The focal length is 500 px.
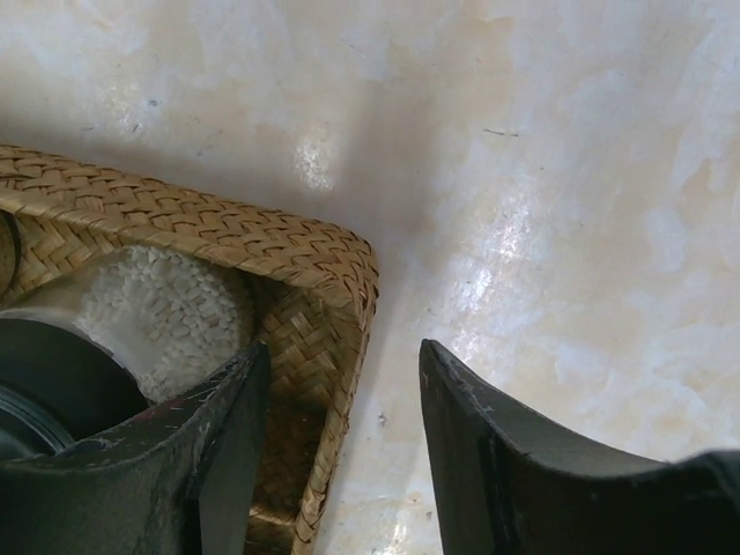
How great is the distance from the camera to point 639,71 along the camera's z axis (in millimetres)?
171

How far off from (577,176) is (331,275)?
0.339 feet

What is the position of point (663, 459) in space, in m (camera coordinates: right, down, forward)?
(0.127, 0.079, 0.218)

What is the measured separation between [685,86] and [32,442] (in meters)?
0.214

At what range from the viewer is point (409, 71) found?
17.6 centimetres

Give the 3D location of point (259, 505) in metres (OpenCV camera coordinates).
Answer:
(-0.037, 0.076, 0.165)

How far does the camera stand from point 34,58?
183 mm

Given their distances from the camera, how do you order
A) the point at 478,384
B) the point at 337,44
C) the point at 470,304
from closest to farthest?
the point at 478,384
the point at 337,44
the point at 470,304

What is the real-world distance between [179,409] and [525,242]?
14.4 cm

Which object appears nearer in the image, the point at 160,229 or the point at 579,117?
the point at 160,229

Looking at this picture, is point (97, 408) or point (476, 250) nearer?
point (97, 408)

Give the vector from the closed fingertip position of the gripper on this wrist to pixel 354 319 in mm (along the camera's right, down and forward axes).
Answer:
(3, -10, -10)

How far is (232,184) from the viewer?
0.633ft

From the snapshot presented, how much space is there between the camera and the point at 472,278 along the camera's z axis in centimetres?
19.8

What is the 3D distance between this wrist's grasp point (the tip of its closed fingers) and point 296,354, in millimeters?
69

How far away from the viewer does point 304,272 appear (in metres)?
0.135

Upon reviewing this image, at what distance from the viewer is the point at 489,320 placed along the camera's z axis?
0.203m

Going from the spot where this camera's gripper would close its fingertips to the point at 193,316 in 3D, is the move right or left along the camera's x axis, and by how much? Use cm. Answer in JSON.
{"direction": "left", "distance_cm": 5.1}

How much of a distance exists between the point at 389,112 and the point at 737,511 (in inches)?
6.53

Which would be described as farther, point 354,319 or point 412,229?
point 412,229

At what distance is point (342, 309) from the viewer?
0.136 metres

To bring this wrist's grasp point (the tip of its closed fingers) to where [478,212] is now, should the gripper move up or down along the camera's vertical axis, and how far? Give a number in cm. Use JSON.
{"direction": "up", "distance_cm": 4.6}

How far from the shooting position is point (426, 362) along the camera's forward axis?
5.39 inches

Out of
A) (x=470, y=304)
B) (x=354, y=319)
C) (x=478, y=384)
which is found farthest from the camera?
(x=470, y=304)

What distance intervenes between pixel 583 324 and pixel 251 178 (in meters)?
0.143

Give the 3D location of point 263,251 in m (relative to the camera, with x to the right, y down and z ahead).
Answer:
(-0.032, -0.008, 0.147)
